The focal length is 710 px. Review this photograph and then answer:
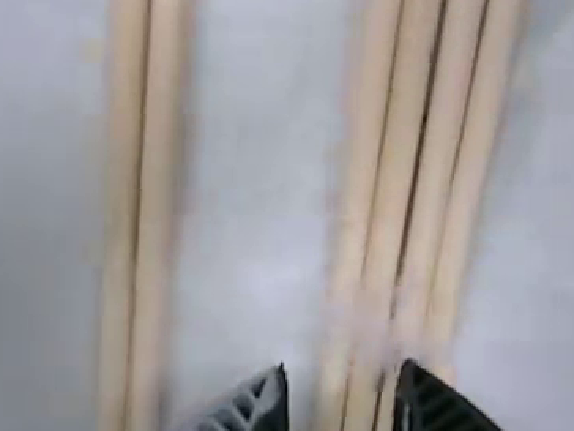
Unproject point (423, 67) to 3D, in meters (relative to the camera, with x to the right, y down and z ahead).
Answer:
(0.023, -0.025, 0.119)

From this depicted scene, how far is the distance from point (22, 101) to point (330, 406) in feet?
0.266

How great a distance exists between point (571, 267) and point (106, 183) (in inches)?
3.41

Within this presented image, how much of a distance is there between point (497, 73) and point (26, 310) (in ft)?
0.326

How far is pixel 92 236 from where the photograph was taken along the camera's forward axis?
13.7 centimetres

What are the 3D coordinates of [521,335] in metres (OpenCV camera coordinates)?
(0.045, 0.023, 0.133)

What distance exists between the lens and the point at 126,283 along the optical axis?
0.139m

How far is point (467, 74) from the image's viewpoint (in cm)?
11.9

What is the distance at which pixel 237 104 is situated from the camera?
0.126m

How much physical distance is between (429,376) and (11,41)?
93 mm

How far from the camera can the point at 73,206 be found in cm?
13.6

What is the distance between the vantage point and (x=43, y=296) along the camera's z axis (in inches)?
5.59

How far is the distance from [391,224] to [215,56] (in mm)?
42

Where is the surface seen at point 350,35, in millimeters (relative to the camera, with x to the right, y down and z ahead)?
(11, -30, 121)

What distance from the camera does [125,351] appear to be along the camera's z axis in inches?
5.63

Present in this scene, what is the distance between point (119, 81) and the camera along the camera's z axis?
0.415ft

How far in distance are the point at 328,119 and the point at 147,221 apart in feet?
0.127

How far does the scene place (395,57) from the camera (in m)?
0.120
